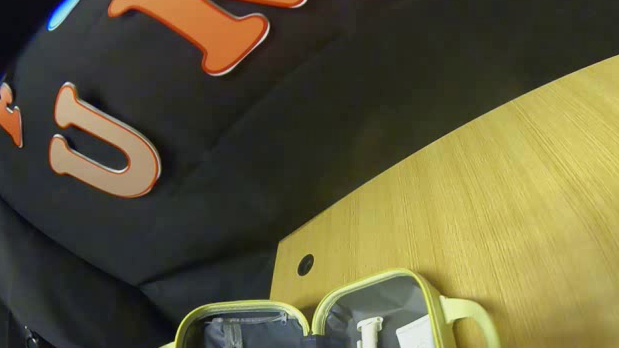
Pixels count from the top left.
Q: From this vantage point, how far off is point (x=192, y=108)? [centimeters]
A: 50.8
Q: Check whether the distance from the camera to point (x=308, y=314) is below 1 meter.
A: yes
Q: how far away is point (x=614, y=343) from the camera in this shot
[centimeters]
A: 15.5
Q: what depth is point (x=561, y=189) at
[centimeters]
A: 32.0
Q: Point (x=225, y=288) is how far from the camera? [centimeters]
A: 82.3
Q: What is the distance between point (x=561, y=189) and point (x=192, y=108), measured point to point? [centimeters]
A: 57.2
